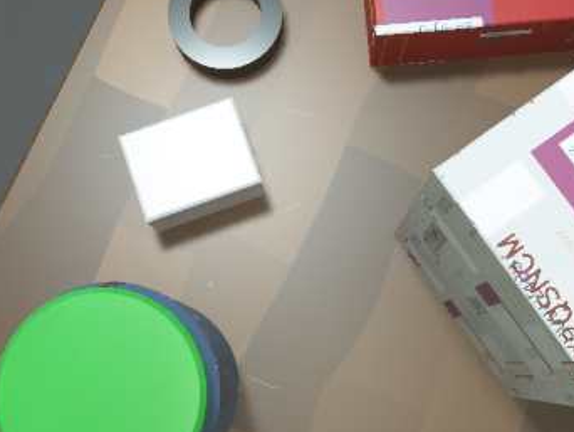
distance camera the block located at (192, 165)
Tell me briefly.
About 481 mm.

How far away from the viewer does the spot at (5, 367) sit? Answer in a sentence.
I'd say 380 mm.

Along the viewing direction, how far away is the spot at (183, 54)? Tell me briefly.
Maybe 514 mm.

Please compute the straight-line distance between the spot at (276, 392) and the block located at (192, 165). Tell me briefly.
About 107 mm, straight-line.

Compute the depth of the spot at (566, 44) in camera coordinates. Answer in a sentence.
That's 510 mm.

What's the range from the camera to the spot at (301, 189)? Answer in a sentence.
It's roughly 517 mm from the lens.

i need the depth for the spot at (76, 10)
Tell me briefly.
About 1509 mm from the camera.

how far away is the spot at (234, 390) from the camera in this shot
Answer in a sentence.
I'd say 466 mm.

